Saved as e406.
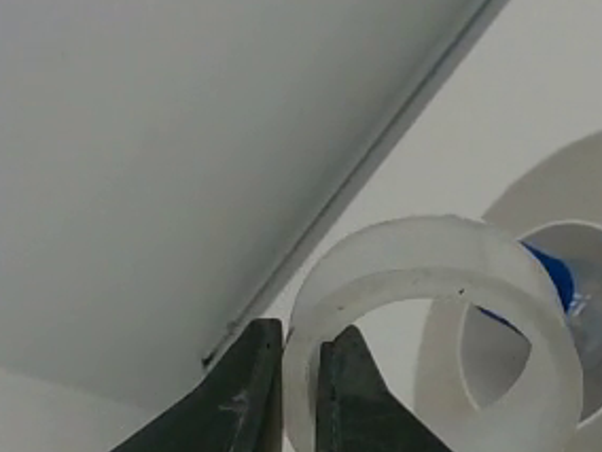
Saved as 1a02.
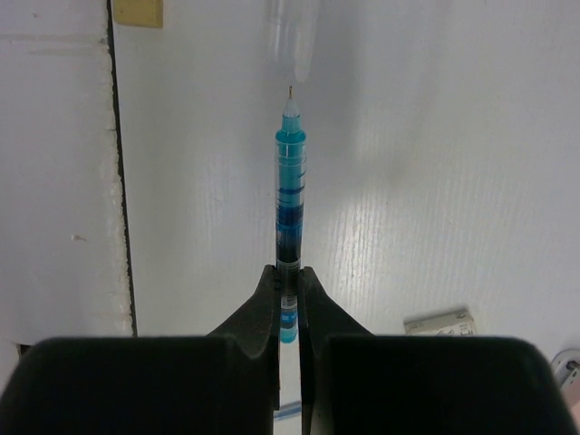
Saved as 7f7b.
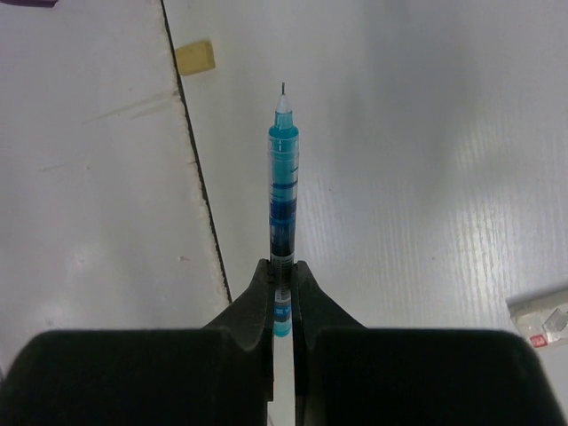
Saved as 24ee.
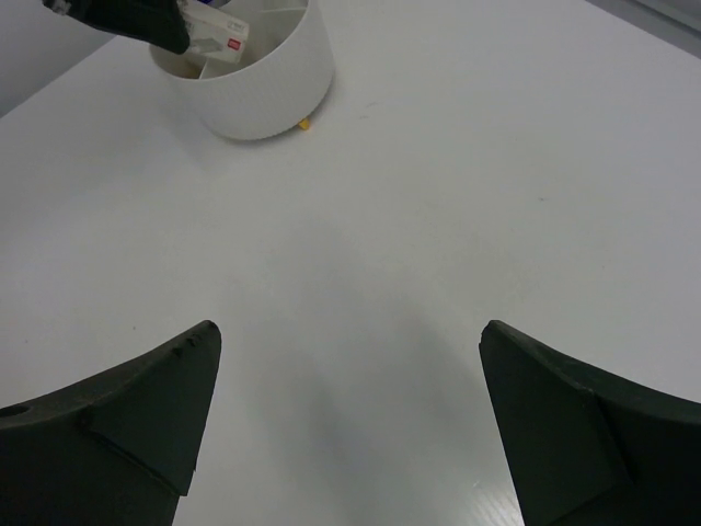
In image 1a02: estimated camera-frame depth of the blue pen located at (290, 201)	11.0 cm
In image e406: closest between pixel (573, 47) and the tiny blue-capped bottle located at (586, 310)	the tiny blue-capped bottle located at (586, 310)
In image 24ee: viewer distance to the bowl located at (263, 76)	33.2 cm
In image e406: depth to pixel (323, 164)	57.3 cm
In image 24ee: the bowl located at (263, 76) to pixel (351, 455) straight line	28.5 cm
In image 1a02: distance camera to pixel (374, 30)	24.7 cm
